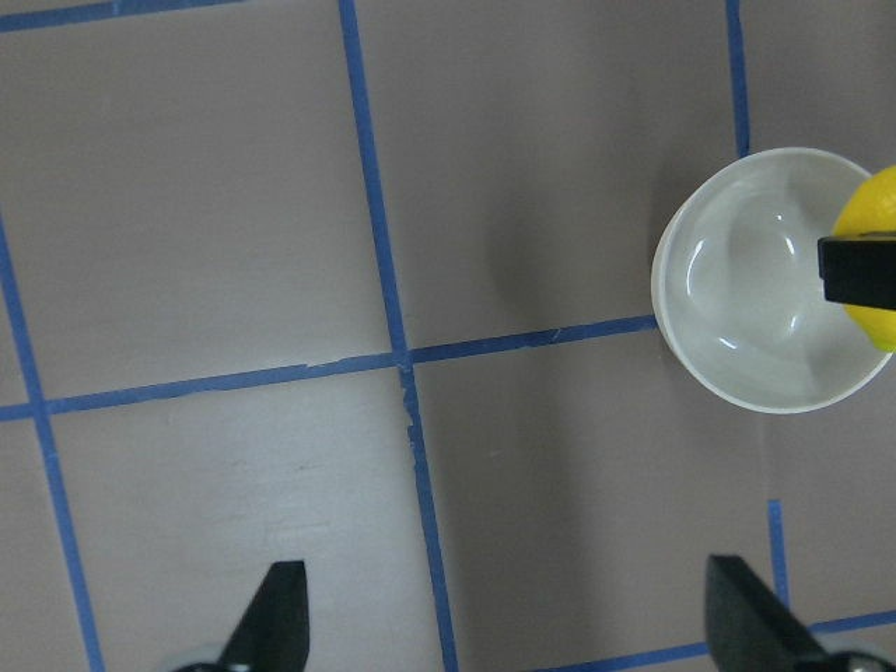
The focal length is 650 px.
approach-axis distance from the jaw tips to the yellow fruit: 6.3 inches.
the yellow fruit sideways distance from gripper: Right: 7.3 inches.
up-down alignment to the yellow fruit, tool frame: Up: 4.0 inches.
